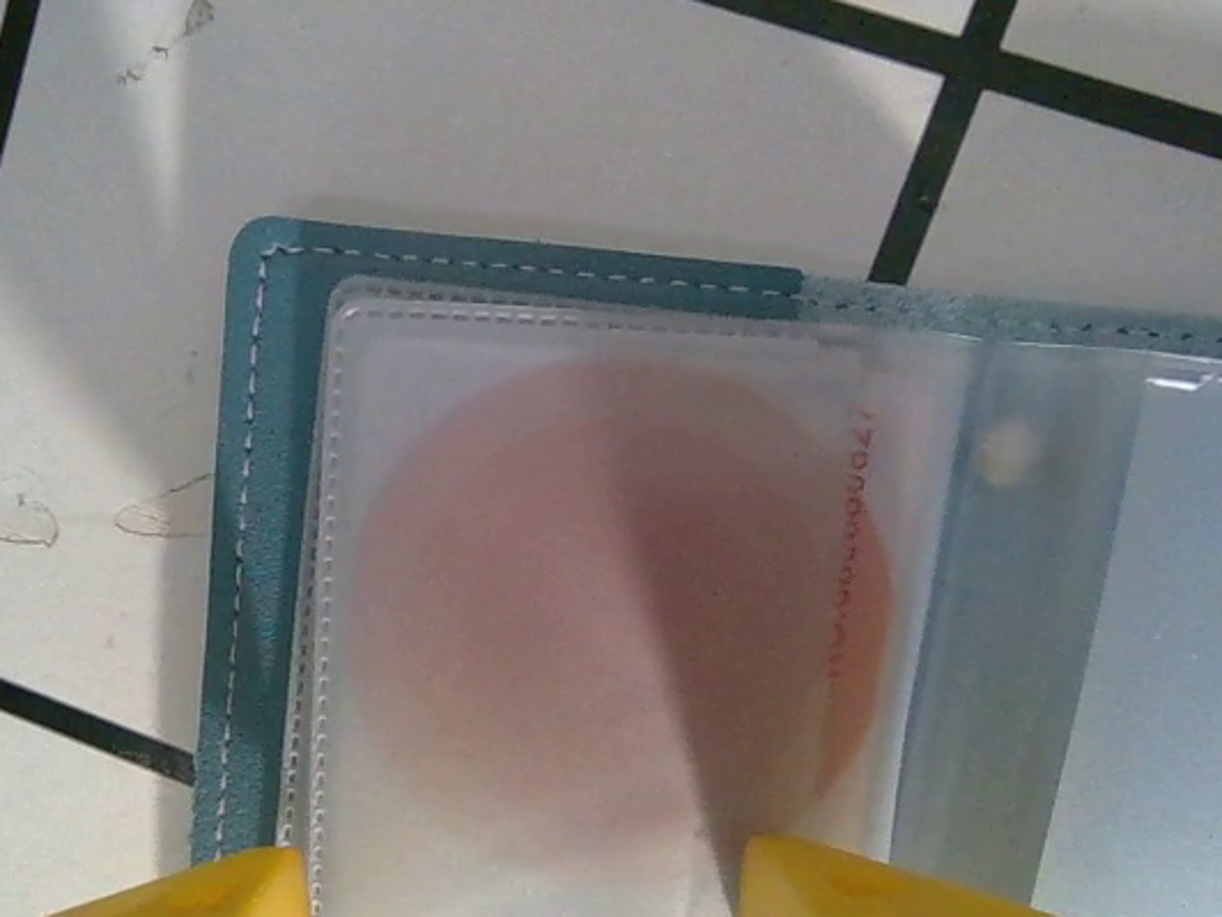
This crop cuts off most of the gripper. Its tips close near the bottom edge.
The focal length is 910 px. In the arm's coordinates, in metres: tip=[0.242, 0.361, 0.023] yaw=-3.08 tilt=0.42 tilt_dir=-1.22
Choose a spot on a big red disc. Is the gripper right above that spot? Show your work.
Big red disc: pixel (616, 617)
Going straight down, the gripper lands at: (530, 857)
Error right in the image ≈ 0.011 m
Error up in the image ≈ 0.027 m
Image right, in the arm's axes = (cos(yaw), sin(yaw)) = (cos(-3.08), sin(-3.08)) = (-0.998, -0.062)
Image up, in the arm's axes = (-sin(yaw), cos(yaw)) = (0.062, -0.998)
Move = error right * image right + error up * image up = 0.011 * (-0.998, -0.062) + 0.027 * (0.062, -0.998) = (-0.009, -0.028) m
New position = tip + move = (0.242, 0.361) + (-0.009, -0.028) = (0.233, 0.333) m
Distance to move = sqrt((-0.009)^2 + (-0.028)^2) = 0.029 m
Lined up (within 0.02 m)? 0.029 >= 0.02, so no
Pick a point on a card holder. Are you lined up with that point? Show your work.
Card holder: pixel (263, 527)
Going straight down, the gripper lands at: (530, 857)
Error right in the image ≈ -0.029 m
Error up in the image ≈ 0.038 m
Image right, in the arm's axes = (cos(yaw), sin(yaw)) = (cos(-3.08), sin(-3.08)) = (-0.998, -0.062)
Image up, in the arm's axes = (-sin(yaw), cos(yaw)) = (0.062, -0.998)
Move = error right * image right + error up * image up = -0.029 * (-0.998, -0.062) + 0.038 * (0.062, -0.998) = (0.031, -0.036) m
New position = tip + move = (0.242, 0.361) + (0.031, -0.036) = (0.273, 0.325) m
Distance to move = sqrt(0.031^2 + (-0.036)^2) = 0.048 m
Lined up (within 0.02 m)? 0.048 >= 0.02, so no
